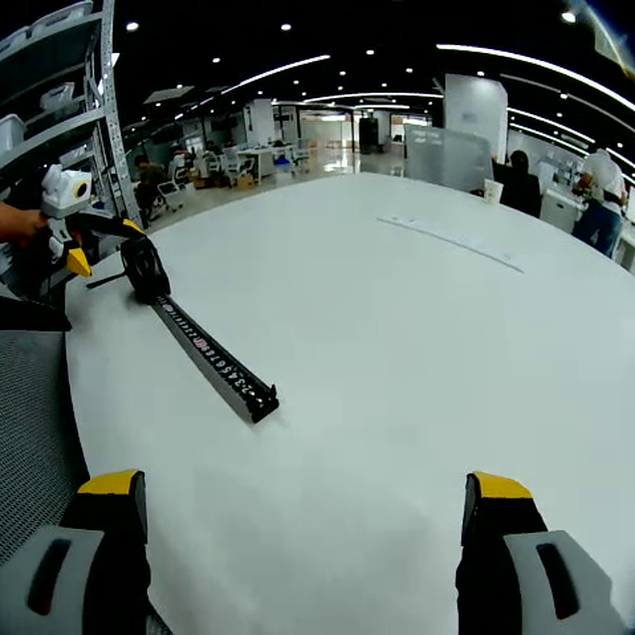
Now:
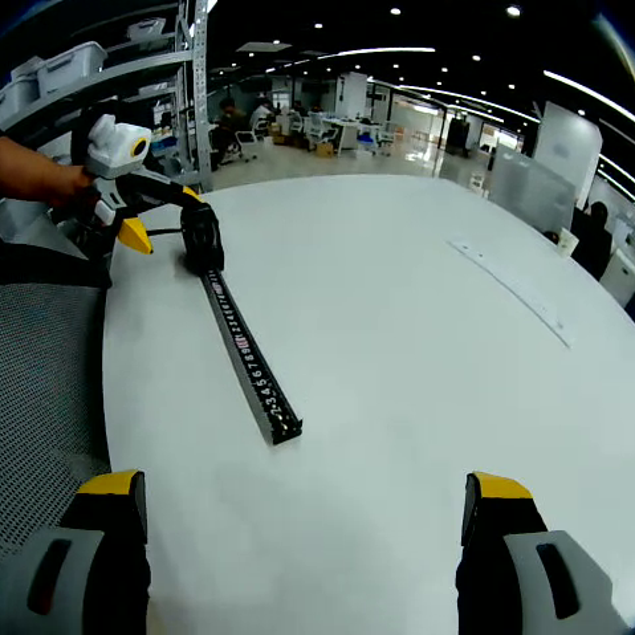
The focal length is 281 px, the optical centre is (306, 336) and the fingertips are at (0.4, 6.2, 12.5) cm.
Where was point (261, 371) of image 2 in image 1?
[225, 360]
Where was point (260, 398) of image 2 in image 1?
[229, 383]
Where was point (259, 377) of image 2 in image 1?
[223, 366]
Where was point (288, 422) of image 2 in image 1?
[261, 395]
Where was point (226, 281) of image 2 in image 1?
[174, 301]
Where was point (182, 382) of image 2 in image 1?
[151, 393]
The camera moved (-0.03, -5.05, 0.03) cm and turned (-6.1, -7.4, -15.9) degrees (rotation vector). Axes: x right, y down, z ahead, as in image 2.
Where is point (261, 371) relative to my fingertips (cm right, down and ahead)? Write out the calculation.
Same point in image 1: (225, 360)
Lens distortion: small
Corrected for the turn = (225, 360) rotated by (6.1, 7.4, 15.9) degrees = (263, 313)
Disparity in y = 313 - 371 = -58 px
Pixels from centre = 313 - 336 = -23 px
Depth = (focal length · move down - pixels from centre · move ahead) / disparity = (281 · (-5.05) - (-23) · 0.03) / (-58) = (-1419.05 - (-0.69)) / (-58) = -1418.36 / (-58) = 24.5 cm
Right of the camera = (x - centre x) · depth / focal length = (261 - 306) · 24.5 / 281 = -3.9 cm
Down from the camera = (y - centre y) · depth / focal length = (371 - 336) · 24.5 / 281 = 3.1 cm
From the fingertips = (right, down, depth) - fingertips = (-3.9, 3.1, 24.5) - (0.4, 6.2, 12.5) = (-4.3, -3.1, 12.0) cm
Between the fingers? no
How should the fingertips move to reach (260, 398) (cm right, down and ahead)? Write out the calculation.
Same point in image 1: (229, 383)
Lens distortion: small
Corrected for the turn = (229, 383) rotated by (6.1, 7.4, 15.9) degrees = (262, 335)
Disparity in y = 335 - 398 = -63 px
Pixels from centre = 335 - 336 = -1 px
Depth = (focal length · move down - pixels from centre · move ahead) / disparity = (281 · (-5.05) - (-1) · 0.03) / (-63) = (-1419.05 - (-0.03)) / (-63) = -1419.02 / (-63) = 22.5 cm
Right of the camera = (x - centre x) · depth / focal length = (260 - 306) · 22.5 / 281 = -3.7 cm
Down from the camera = (y - centre y) · depth / focal length = (398 - 336) · 22.5 / 281 = 5.0 cm
From the fingertips = (right, down, depth) - fingertips = (-3.7, 5.0, 22.5) - (0.4, 6.2, 12.5) = (-4.1, -1.2, 10.0) cm
Between the fingers? no
